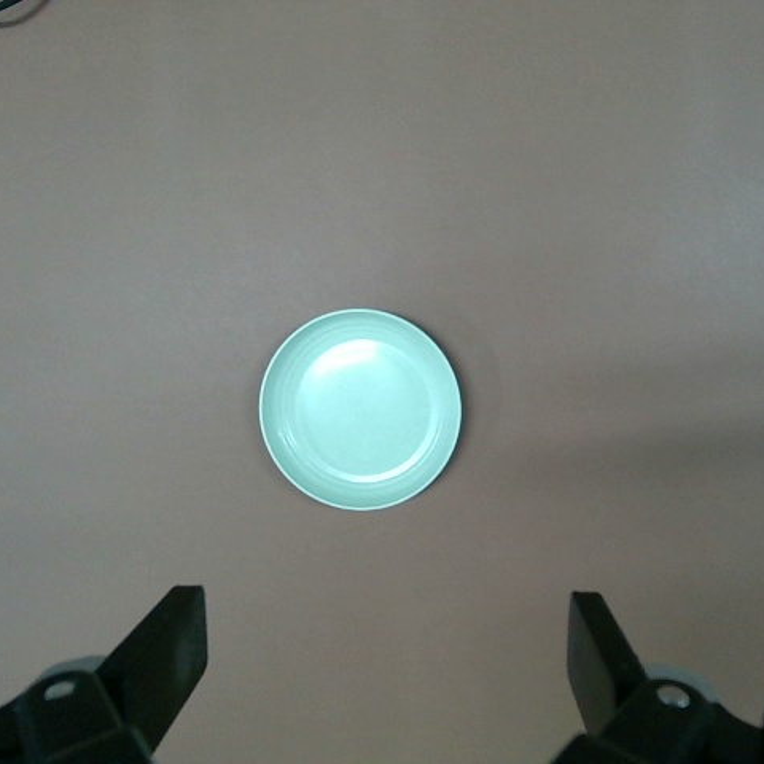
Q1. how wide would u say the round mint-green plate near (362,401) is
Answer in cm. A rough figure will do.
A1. 20 cm

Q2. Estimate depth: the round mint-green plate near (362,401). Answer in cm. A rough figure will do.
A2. 63 cm

